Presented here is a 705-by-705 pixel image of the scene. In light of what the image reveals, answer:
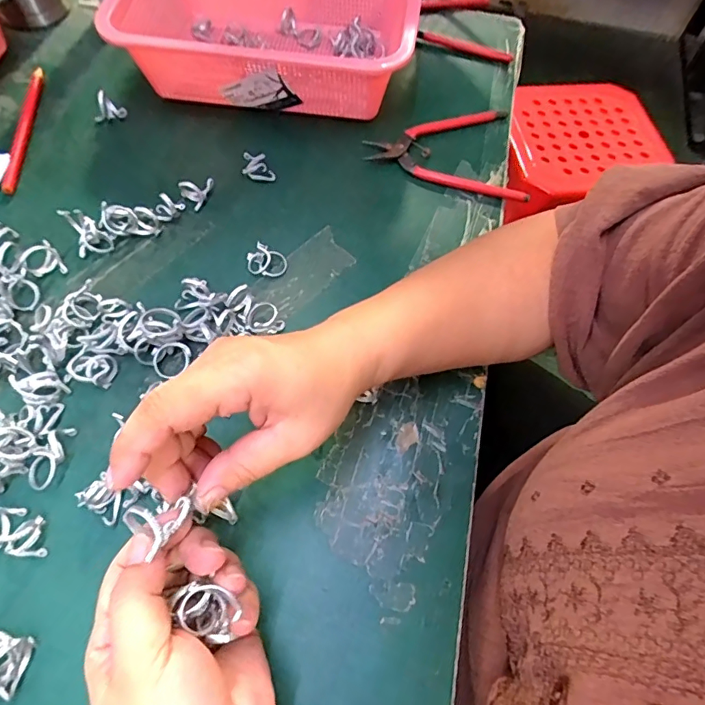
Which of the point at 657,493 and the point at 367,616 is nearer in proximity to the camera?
the point at 657,493

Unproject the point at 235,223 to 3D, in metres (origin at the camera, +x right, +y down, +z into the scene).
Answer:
(-0.098, -0.108, 0.394)

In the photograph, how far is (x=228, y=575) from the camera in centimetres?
21.9

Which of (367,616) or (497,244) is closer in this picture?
(367,616)

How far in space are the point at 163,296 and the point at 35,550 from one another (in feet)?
0.599

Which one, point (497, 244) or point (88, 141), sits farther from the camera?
point (88, 141)

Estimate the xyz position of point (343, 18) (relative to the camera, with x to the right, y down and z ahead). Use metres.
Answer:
(-0.009, -0.348, 0.491)

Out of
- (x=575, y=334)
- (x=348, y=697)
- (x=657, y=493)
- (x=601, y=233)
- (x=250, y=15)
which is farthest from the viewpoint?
(x=250, y=15)

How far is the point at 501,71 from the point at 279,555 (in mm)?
506

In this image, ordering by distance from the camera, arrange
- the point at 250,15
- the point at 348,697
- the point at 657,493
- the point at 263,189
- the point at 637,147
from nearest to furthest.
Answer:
1. the point at 657,493
2. the point at 348,697
3. the point at 263,189
4. the point at 250,15
5. the point at 637,147

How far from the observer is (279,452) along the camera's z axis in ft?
0.725

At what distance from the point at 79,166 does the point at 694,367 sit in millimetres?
478

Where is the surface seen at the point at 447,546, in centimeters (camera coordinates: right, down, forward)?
(5.9, 11.9, 28.3)

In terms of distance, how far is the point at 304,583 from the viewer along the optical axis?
0.273 meters

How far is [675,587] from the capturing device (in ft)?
0.605

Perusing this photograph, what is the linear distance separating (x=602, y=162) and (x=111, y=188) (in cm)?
78.8

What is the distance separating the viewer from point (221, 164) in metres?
0.414

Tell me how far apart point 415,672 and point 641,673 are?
0.392 ft

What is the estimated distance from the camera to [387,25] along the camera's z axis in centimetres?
47.9

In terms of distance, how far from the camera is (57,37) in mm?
500

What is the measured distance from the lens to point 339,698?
0.245 meters

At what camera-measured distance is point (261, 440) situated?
0.219 metres

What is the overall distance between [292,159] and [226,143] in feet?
0.202
